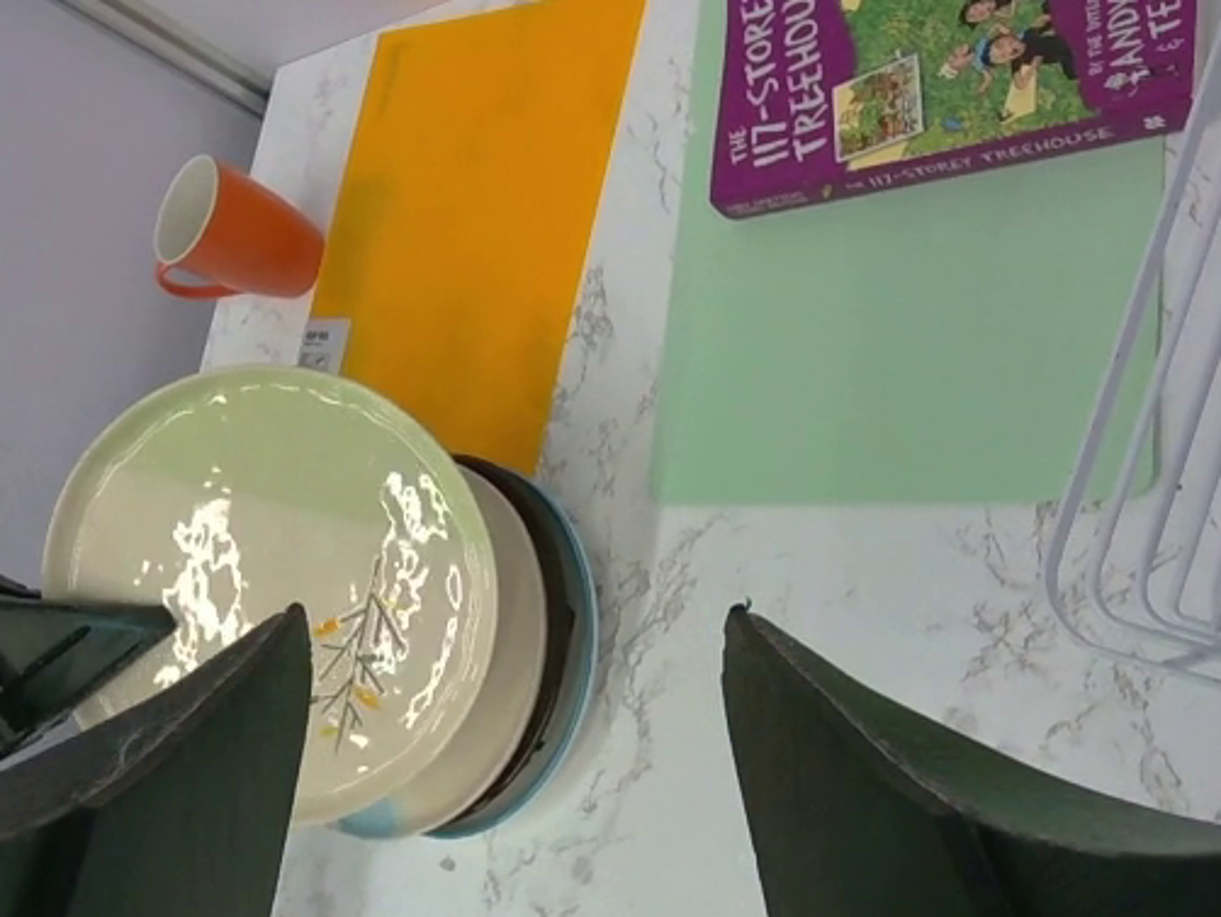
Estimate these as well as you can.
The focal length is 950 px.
Q: Taking max over x of the image's centre point and the orange mug, which would be picked, the object or the centre?
A: the centre
Q: If the purple book drifted to the left in the image and the orange mug didn't move, would the two get closer horizontally?
A: yes
Q: I want a half-size crop that excludes the purple book. Which half do I discard, left or right?
A: right
